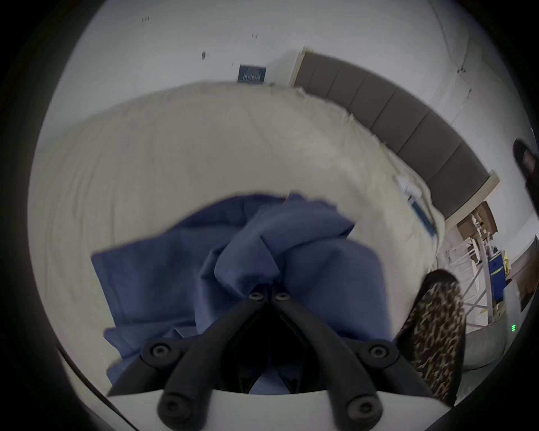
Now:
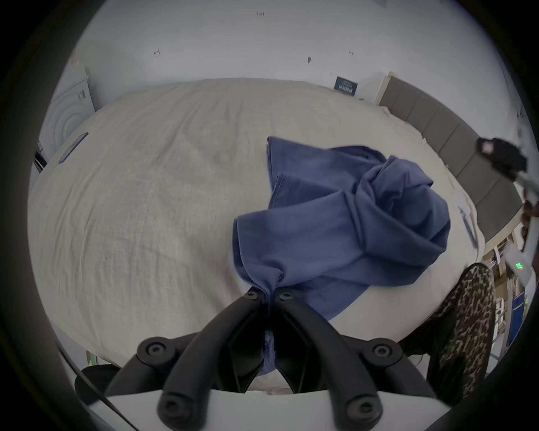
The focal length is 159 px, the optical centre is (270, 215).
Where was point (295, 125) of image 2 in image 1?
[137, 189]
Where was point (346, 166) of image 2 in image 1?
[190, 261]
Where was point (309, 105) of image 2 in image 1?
[178, 127]
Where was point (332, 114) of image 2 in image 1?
[207, 129]
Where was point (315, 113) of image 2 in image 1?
[178, 141]
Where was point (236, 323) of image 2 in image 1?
on the gripper
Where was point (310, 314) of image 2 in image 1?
on the gripper
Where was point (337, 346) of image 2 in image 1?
on the gripper
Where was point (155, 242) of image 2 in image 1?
out of view
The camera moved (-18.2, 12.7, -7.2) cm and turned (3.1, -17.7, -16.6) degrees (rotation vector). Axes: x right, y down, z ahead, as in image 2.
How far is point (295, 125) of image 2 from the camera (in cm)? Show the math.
Same point in image 1: (137, 189)
Lens distortion: too large to triangulate
Depth by eye ≈ 32.2 cm
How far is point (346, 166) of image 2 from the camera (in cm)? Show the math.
Same point in image 1: (190, 261)
Lens distortion: too large to triangulate
Depth by eye ≈ 24.9 cm
